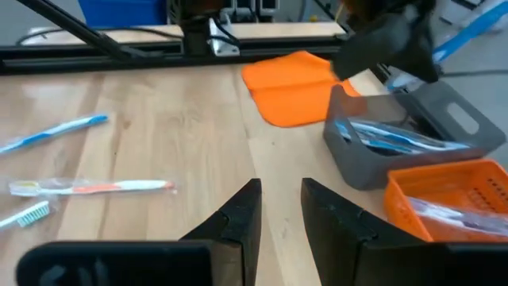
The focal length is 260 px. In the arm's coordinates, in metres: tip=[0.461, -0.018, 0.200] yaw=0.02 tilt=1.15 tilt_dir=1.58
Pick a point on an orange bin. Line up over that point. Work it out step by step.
Orange bin: pixel (464, 185)
Going straight down, the gripper lands: below the image
Offset right in the image ≈ 0.281 m
Offset up in the image ≈ 0.142 m
Image right, in the arm's axes = (cos(yaw), sin(yaw)) = (cos(0.02), sin(0.02)) = (1.000, 0.020)
Image up, in the arm's axes = (-sin(yaw), cos(yaw)) = (-0.020, 1.000)
Move = offset right × image right + offset up × image up = 0.281 × (1.000, 0.020) + 0.142 × (-0.020, 1.000) = (0.278, 0.148) m
New position = tip + move = (0.461, -0.018) + (0.278, 0.148) = (0.739, 0.130) m
Length of the move = √(0.278² + 0.148²) = 0.315 m
Lined up before moving (within 0.02 m)? 0.315 ≥ 0.02, so no
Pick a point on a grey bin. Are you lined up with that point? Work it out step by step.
Grey bin: pixel (421, 110)
Going straight down, the gripper lands: below the image
Offset right in the image ≈ 0.273 m
Offset up in the image ≈ 0.280 m
Image right, in the arm's axes = (cos(yaw), sin(yaw)) = (cos(0.02), sin(0.02)) = (1.000, 0.020)
Image up, in the arm's axes = (-sin(yaw), cos(yaw)) = (-0.020, 1.000)
Move = offset right × image right + offset up × image up = 0.273 × (1.000, 0.020) + 0.280 × (-0.020, 1.000) = (0.267, 0.285) m
New position = tip + move = (0.461, -0.018) + (0.267, 0.285) = (0.728, 0.267) m
Length of the move = √(0.267² + 0.285²) = 0.391 m
Lined up (within 0.02 m)? 0.391 ≥ 0.02, so no
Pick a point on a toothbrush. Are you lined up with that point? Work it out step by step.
Toothbrush: pixel (24, 187)
Going straight down, the gripper lands: below the image
Offset right in the image ≈ -0.281 m
Offset up in the image ≈ 0.114 m
Image right, in the arm's axes = (cos(yaw), sin(yaw)) = (cos(0.02), sin(0.02)) = (1.000, 0.020)
Image up, in the arm's axes = (-sin(yaw), cos(yaw)) = (-0.020, 1.000)
Move = offset right × image right + offset up × image up = -0.281 × (1.000, 0.020) + 0.114 × (-0.020, 1.000) = (-0.283, 0.108) m
New position = tip + move = (0.461, -0.018) + (-0.283, 0.108) = (0.178, 0.090) m
Length of the move = √((-0.283)² + 0.108²) = 0.303 m
Lined up (within 0.02 m)? 0.303 ≥ 0.02, so no
